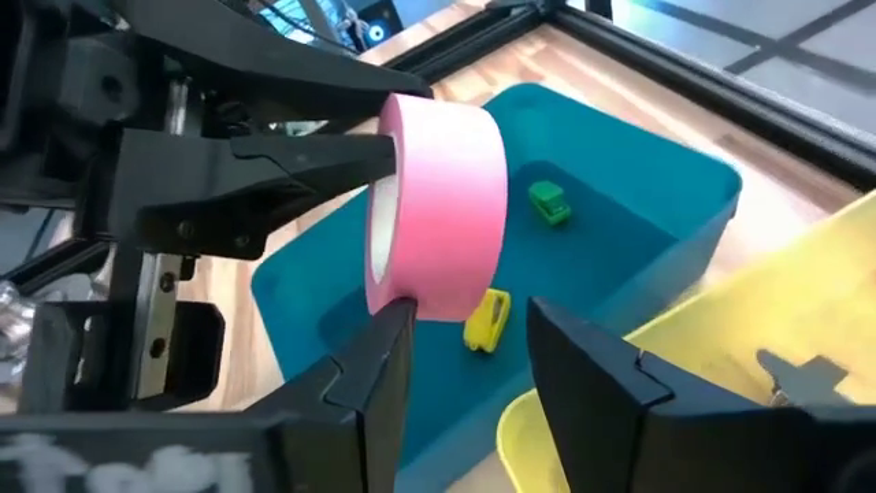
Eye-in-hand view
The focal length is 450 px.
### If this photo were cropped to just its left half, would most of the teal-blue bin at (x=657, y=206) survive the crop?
No.

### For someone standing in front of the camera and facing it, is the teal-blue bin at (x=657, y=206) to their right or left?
Left.

